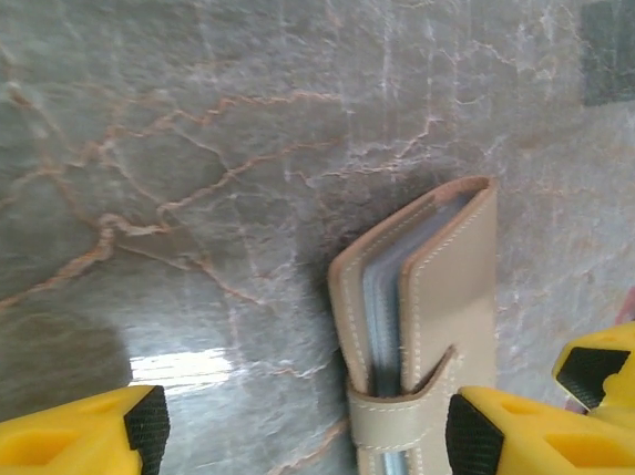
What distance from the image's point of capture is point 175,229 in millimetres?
97

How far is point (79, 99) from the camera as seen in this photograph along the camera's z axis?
0.262ft

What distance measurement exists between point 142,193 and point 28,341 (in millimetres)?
37

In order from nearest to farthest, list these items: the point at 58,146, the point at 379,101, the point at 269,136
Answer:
the point at 58,146 → the point at 269,136 → the point at 379,101

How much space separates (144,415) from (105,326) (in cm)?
2.2

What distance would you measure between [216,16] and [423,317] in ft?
0.300

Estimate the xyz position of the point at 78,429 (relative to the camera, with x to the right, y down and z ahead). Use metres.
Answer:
(-0.039, 0.031, 0.069)

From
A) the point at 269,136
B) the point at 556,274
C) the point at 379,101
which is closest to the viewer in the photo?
the point at 269,136

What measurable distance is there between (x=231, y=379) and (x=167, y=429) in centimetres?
2.4

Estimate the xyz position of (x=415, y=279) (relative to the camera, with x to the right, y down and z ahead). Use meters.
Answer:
(0.025, 0.011, 0.114)

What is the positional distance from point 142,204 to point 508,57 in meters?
0.149

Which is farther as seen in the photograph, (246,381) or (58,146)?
(246,381)

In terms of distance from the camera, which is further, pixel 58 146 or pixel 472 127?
pixel 472 127

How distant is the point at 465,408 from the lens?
0.085 m

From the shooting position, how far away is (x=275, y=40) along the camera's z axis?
10.4 cm

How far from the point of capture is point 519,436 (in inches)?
2.70

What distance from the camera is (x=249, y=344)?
0.118 m

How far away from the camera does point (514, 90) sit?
178 millimetres

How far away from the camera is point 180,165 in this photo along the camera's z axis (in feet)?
0.312

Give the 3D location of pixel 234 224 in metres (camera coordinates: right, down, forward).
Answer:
(-0.021, -0.003, 0.107)

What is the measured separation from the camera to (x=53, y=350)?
0.281 feet

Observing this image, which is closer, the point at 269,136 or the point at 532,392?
the point at 269,136

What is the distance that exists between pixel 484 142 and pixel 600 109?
4.50 inches
